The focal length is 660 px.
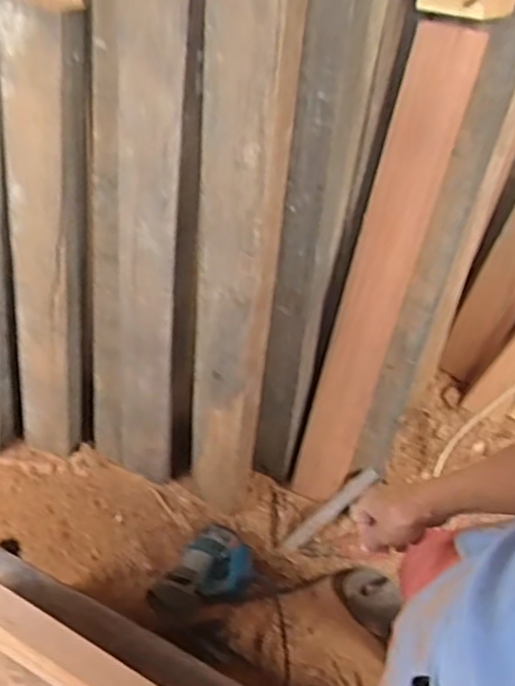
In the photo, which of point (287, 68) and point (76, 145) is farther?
point (76, 145)

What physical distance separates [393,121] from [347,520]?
82.5 centimetres

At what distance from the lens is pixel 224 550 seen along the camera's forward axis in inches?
51.86

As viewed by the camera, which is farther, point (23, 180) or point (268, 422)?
point (268, 422)

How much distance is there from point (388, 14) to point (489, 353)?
34.18 inches

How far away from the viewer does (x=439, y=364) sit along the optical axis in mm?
1631

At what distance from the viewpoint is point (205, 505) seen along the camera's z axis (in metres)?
1.49

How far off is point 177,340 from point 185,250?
0.640 ft

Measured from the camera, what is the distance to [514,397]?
1545 mm

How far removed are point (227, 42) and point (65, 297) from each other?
0.62 m

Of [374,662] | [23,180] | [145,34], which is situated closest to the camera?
[145,34]

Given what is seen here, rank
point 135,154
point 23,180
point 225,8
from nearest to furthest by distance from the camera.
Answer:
point 225,8 → point 135,154 → point 23,180

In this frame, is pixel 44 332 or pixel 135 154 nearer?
pixel 135 154

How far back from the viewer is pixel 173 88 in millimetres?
966

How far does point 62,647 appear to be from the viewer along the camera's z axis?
2.323 ft

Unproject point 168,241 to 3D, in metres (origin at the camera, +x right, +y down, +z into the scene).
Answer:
(-0.152, -0.172, 1.124)

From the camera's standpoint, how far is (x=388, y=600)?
1368mm

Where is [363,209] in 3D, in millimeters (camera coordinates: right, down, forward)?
(194, -244, 1221)

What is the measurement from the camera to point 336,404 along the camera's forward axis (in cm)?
138.6

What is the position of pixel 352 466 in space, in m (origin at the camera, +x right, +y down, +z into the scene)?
(0.211, 0.275, 1.453)

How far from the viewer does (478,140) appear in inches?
45.62

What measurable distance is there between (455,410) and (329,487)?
1.247ft

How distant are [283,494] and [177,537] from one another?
0.850 feet
